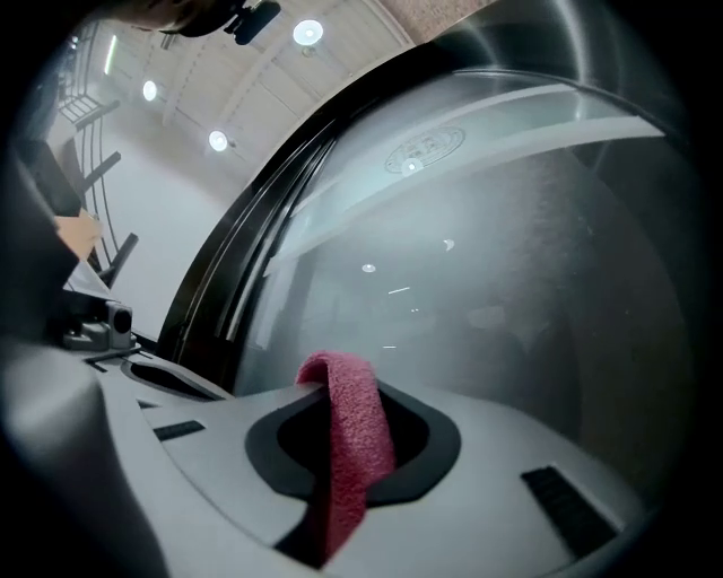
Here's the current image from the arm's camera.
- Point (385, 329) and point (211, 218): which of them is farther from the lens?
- point (211, 218)
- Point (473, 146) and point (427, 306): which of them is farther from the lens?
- point (473, 146)
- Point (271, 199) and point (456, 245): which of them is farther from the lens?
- point (271, 199)
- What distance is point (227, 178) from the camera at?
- 3543 mm
